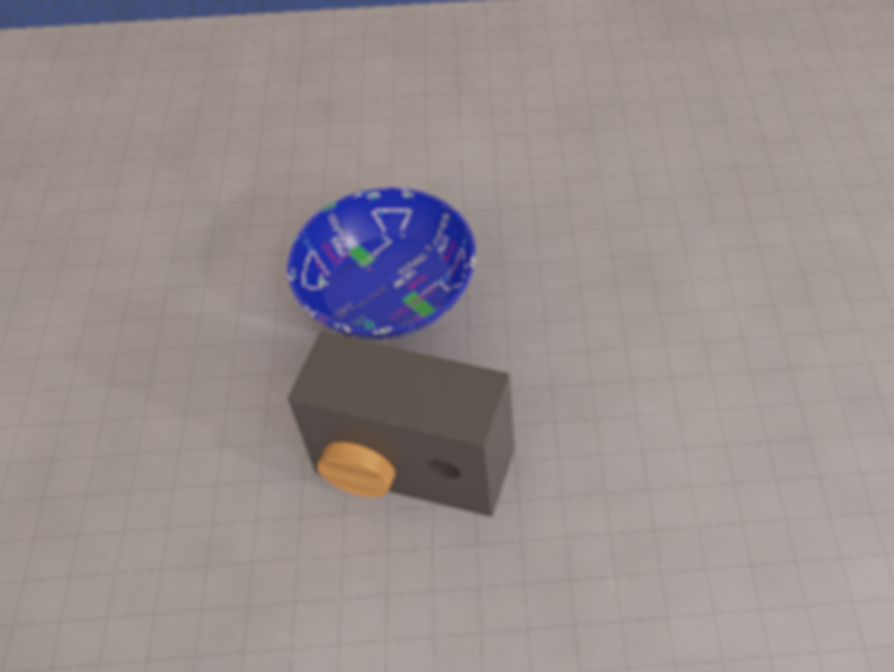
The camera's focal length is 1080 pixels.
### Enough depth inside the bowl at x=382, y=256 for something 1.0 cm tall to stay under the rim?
Yes.

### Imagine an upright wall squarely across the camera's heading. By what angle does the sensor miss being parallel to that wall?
54 deg.

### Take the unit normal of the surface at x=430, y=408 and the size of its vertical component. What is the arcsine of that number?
90 deg.

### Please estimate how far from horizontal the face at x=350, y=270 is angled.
0 deg.

